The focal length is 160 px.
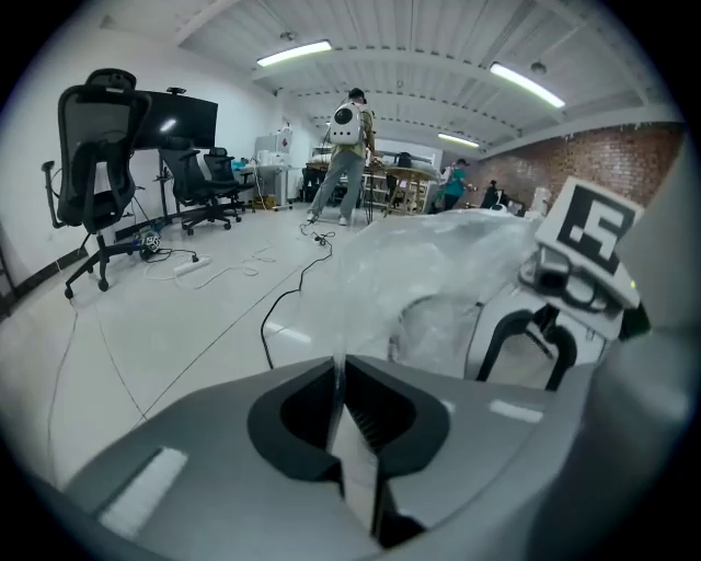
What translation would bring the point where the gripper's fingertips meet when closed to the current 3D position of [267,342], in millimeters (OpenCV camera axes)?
(-225, 121, 301)

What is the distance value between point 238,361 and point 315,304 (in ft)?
1.022

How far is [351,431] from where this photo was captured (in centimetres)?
25.4

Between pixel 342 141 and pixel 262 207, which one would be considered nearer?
pixel 342 141

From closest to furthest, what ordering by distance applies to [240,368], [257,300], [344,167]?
[240,368], [257,300], [344,167]

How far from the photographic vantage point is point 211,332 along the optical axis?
39.6cm

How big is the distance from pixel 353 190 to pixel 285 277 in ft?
5.056

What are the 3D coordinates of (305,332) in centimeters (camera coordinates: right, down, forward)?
(-12.3, 15.7, 46.1)

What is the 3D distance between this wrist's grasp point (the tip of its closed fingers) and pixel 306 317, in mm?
439

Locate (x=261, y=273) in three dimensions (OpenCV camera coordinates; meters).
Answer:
(-0.406, -0.025, 0.731)

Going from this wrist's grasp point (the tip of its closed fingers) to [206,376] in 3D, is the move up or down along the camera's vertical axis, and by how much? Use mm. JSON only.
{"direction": "down", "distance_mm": 176}

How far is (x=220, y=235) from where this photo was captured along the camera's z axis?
120.0cm

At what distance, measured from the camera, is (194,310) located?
0.450 metres

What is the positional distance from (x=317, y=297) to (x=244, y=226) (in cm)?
144.0

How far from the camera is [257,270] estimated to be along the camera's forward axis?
2.474 ft

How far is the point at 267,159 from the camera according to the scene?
7.174 ft

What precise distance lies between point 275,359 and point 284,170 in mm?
3095

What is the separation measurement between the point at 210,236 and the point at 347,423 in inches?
63.94

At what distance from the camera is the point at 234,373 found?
0.313 meters

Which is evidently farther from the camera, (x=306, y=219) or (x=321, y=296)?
(x=306, y=219)

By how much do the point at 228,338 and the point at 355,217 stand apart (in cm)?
263.1

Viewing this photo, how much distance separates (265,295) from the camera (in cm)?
58.9

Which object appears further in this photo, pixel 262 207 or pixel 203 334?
pixel 262 207

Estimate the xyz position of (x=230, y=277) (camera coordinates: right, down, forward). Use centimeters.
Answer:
(-52.9, -0.4, 66.2)

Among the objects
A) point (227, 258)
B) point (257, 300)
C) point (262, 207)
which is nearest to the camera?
point (257, 300)

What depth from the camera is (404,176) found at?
5.589 ft
